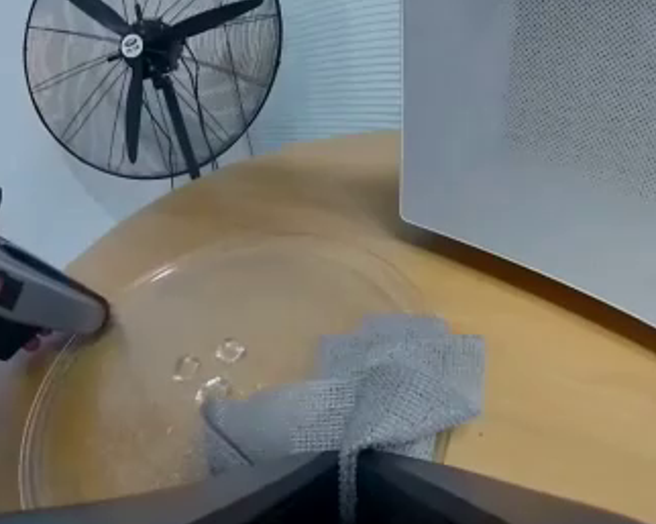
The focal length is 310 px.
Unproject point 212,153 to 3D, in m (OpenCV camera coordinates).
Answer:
(-0.351, -0.333, 0.912)

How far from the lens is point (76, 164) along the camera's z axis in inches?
36.10

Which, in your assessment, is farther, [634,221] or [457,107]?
[457,107]

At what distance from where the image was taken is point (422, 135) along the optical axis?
0.198 metres

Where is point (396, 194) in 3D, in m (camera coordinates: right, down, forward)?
(0.075, -0.076, 0.338)

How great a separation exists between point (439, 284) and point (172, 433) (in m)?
0.185

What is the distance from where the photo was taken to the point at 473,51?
147 mm

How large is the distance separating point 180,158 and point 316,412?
1.008 m

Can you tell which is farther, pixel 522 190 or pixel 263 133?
pixel 263 133

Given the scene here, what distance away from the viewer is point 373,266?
0.728 feet

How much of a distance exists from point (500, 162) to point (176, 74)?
996mm

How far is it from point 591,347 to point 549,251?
0.062 meters

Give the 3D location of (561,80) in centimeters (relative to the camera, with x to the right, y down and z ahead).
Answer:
(11.1, -9.3, 11.9)

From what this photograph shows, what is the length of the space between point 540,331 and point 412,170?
139 mm

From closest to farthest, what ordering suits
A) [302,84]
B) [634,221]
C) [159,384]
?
[634,221], [159,384], [302,84]

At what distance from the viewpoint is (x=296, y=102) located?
1020 mm

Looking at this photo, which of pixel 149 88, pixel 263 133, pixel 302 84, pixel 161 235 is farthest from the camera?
pixel 263 133

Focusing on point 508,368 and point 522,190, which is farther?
point 522,190

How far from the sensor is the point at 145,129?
83.5 cm

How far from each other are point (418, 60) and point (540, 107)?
0.265ft

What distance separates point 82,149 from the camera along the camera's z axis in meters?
0.780

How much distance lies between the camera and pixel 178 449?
129mm

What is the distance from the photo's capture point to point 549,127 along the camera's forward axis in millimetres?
134
